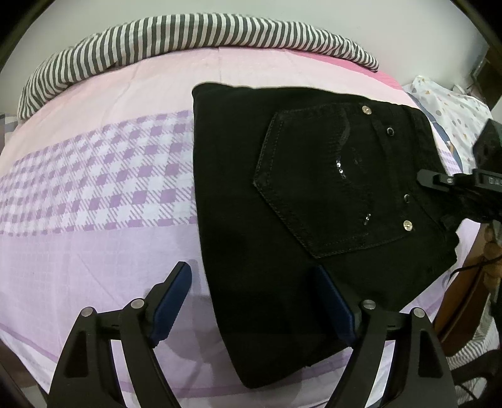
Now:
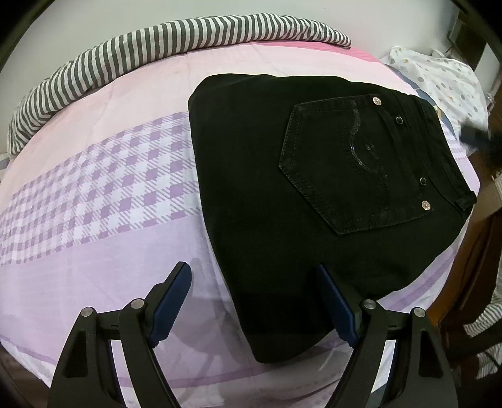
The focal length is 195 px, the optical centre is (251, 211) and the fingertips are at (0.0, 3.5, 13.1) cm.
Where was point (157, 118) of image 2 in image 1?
[183, 110]
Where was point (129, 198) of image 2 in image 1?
[144, 191]
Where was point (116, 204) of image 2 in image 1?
[129, 195]
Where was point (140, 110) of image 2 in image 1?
[165, 98]
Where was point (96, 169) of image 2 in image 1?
[110, 152]
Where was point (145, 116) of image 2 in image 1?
[170, 105]
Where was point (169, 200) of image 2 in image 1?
[189, 202]
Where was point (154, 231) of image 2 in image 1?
[168, 231]
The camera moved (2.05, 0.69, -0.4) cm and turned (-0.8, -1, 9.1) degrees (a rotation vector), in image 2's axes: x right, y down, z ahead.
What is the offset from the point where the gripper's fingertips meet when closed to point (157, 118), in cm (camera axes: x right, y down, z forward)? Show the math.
Match in image 1: (183, 110)
Lens distortion: too large to triangulate
Depth by eye ≈ 19.4 cm
Right of the camera ≈ -11.2 cm
Down from the camera ≈ -11.2 cm
Offset = (right, down, depth) − fingertips = (-11.2, -11.2, 19.4) − (0.0, 3.5, 13.1) = (-11.2, -14.7, 6.3) cm
Would the fingertips close on that exact spot? no
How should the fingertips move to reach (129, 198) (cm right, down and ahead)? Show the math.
Match in image 1: (144, 191)
Lens distortion: too large to triangulate
Depth by eye ≈ 15.0 cm
Right of the camera ≈ -11.0 cm
Down from the camera ≈ -1.2 cm
Offset = (right, down, depth) − fingertips = (-11.0, -1.2, 15.0) − (0.0, 3.5, 13.1) = (-11.0, -4.7, 1.9) cm
Would the fingertips close on that exact spot? no
